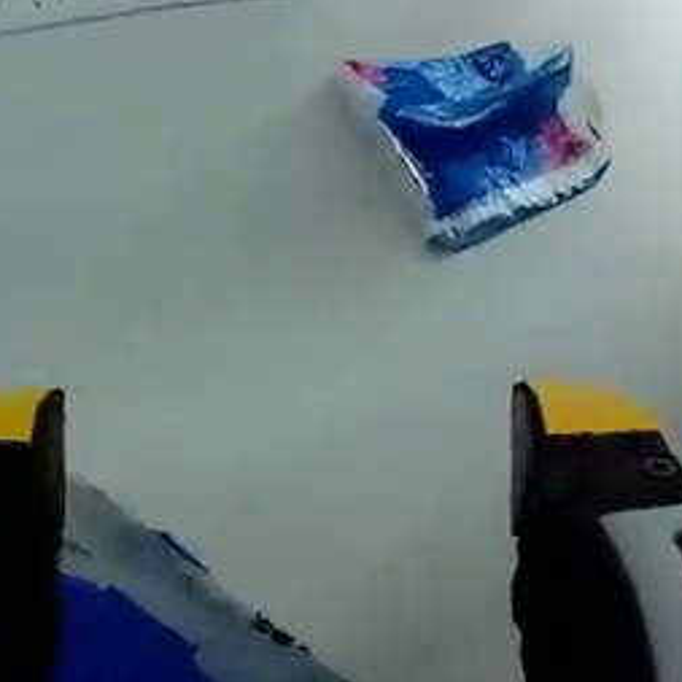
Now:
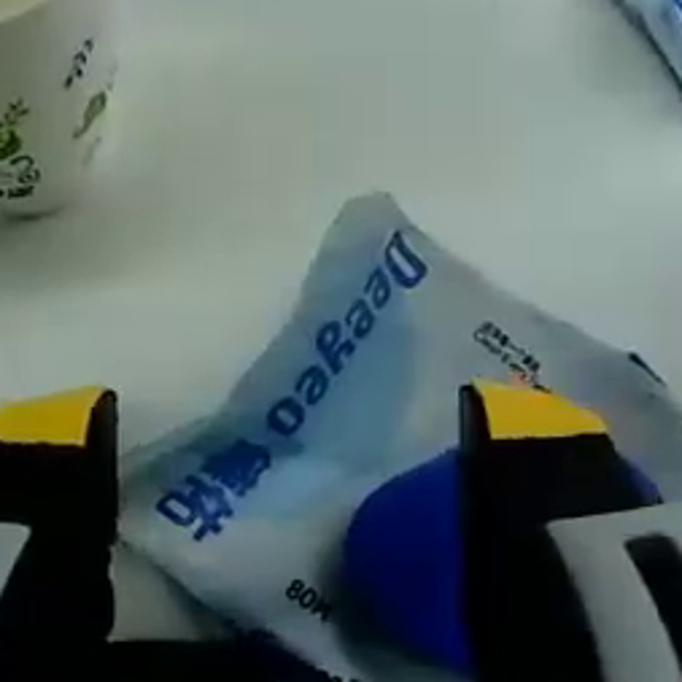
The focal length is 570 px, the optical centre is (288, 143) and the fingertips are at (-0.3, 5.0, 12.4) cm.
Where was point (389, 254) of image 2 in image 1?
out of view
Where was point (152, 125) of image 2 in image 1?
out of view
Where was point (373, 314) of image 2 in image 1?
out of view
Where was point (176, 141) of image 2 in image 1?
out of view
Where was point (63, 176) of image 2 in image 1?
out of view
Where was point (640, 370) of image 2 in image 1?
[174, 552]
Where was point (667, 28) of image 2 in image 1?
[389, 148]
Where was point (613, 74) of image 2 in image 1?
[333, 204]
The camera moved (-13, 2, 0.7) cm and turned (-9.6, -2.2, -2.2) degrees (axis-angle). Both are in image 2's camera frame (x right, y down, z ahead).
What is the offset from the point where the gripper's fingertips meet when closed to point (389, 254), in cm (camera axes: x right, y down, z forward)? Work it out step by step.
Match in image 1: out of view, so can't triangulate
Depth ≈ 13.6 cm
Right of the camera = (x − centre x) × depth / focal length = (389 − 288) × 13.6 / 570 = 2.4 cm
Down from the camera = (y − centre y) × depth / focal length = (254 − 143) × 13.6 / 570 = 2.6 cm
From the fingertips = (right, down, depth) − fingertips = (2.4, 2.6, 13.6) − (-0.3, 5.0, 12.4) = (2.7, -2.4, 1.2) cm
Between the fingers? no
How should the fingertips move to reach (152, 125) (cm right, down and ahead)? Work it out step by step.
Match in image 1: out of view, so can't triangulate
Depth ≈ 17.7 cm
Right of the camera = (x − centre x) × depth / focal length = (152 − 288) × 17.7 / 570 = -4.2 cm
Down from the camera = (y − centre y) × depth / focal length = (125 − 143) × 17.7 / 570 = -0.6 cm
From the fingertips = (right, down, depth) − fingertips = (-4.2, -0.6, 17.7) − (-0.3, 5.0, 12.4) = (-3.9, -5.6, 5.3) cm
Between the fingers? no
